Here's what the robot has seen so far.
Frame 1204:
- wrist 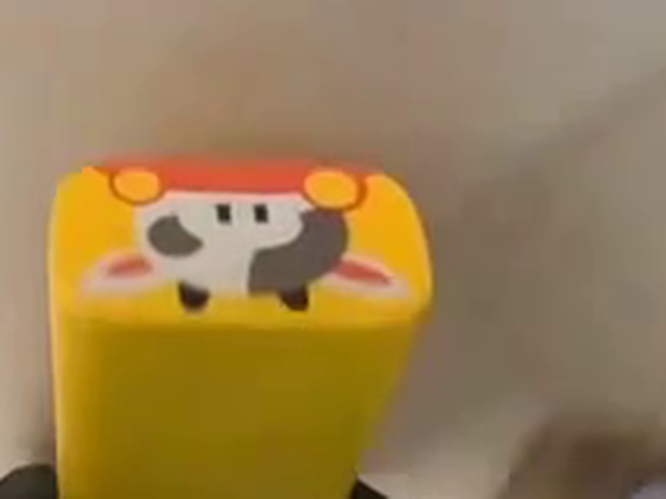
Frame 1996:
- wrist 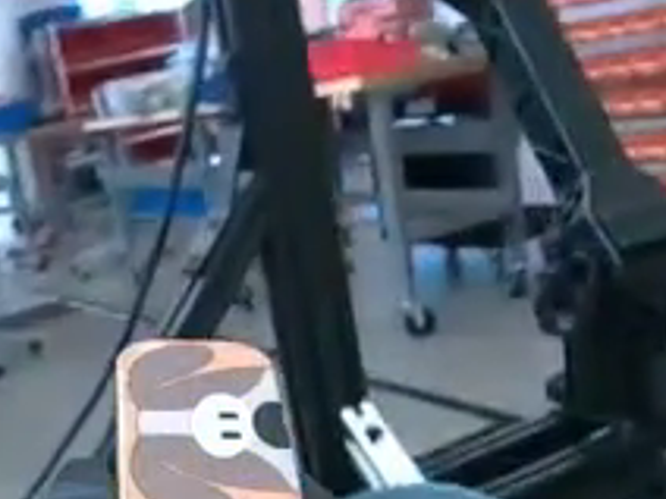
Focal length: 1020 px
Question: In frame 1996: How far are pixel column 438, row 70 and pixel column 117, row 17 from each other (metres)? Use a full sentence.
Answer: Pixel column 438, row 70 and pixel column 117, row 17 sit about 2.12 metres from each other.

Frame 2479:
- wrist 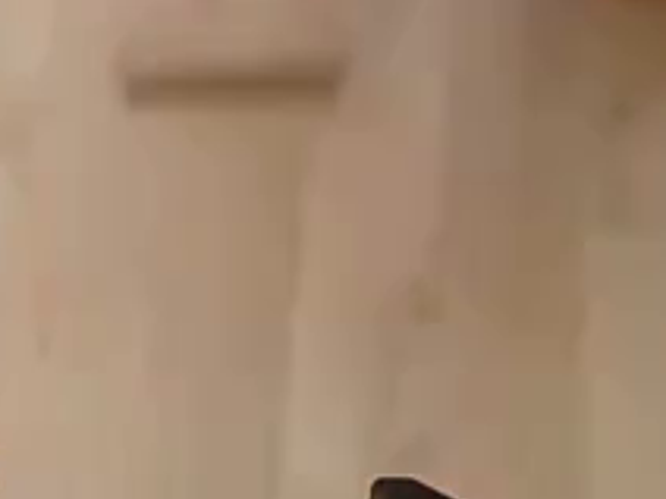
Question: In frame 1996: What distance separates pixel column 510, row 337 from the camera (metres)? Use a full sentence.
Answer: The distance from the camera to pixel column 510, row 337 comes out to 3.66 metres.

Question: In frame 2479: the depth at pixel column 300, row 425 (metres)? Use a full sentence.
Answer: Relative to the camera, pixel column 300, row 425 sits at a depth of 0.33 metres.

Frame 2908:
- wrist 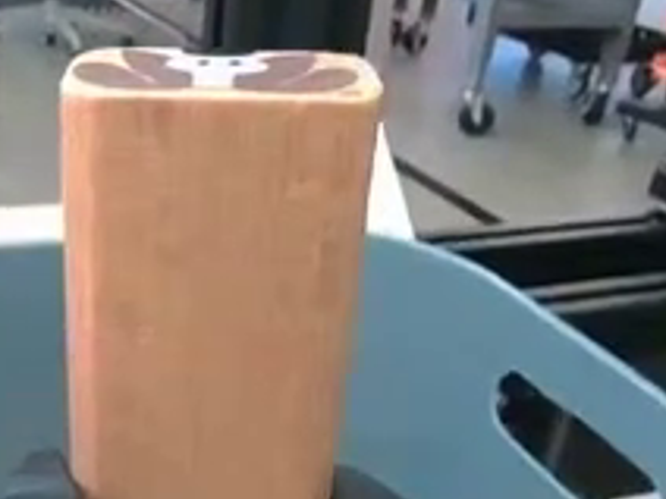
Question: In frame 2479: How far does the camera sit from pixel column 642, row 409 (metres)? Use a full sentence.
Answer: Relative to the camera, pixel column 642, row 409 sits at a depth of 0.35 metres.

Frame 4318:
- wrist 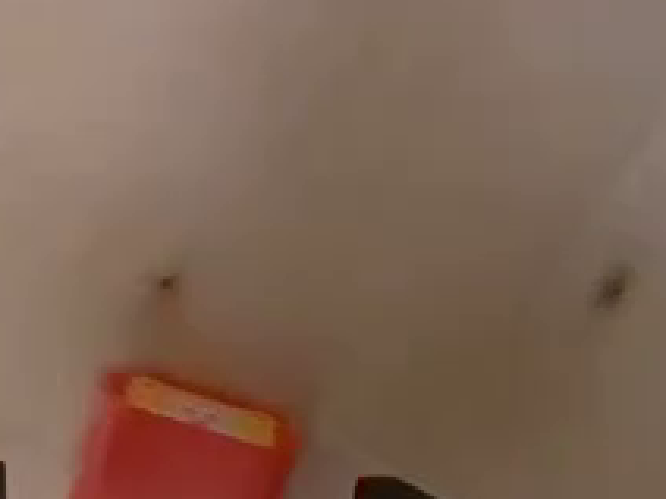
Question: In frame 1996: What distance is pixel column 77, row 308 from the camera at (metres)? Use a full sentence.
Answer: Measured from the camera, pixel column 77, row 308 is 5.10 metres away.

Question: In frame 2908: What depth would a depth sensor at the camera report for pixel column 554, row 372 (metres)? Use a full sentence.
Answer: From the look of it, pixel column 554, row 372 is 0.21 metres from the camera.

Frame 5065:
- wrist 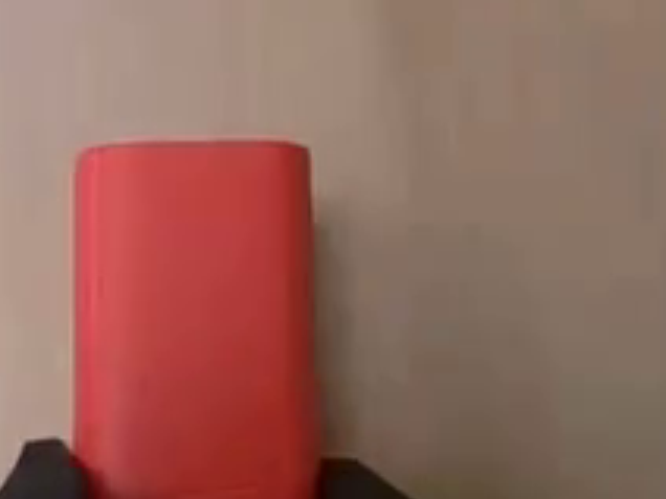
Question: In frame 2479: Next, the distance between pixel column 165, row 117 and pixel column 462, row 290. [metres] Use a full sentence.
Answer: The straight-line distance between pixel column 165, row 117 and pixel column 462, row 290 is 0.12 metres.

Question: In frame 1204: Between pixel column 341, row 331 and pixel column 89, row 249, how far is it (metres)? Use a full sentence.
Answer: Pixel column 89, row 249 and pixel column 341, row 331 sit about 0.02 metres from each other.

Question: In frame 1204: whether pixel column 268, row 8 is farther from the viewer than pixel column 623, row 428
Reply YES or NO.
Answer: NO

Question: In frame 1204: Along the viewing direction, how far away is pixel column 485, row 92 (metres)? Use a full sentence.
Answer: The camera is separated from pixel column 485, row 92 by 0.09 metres.

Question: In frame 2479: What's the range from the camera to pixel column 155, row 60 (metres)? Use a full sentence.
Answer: Measured from the camera, pixel column 155, row 60 is 0.37 metres away.

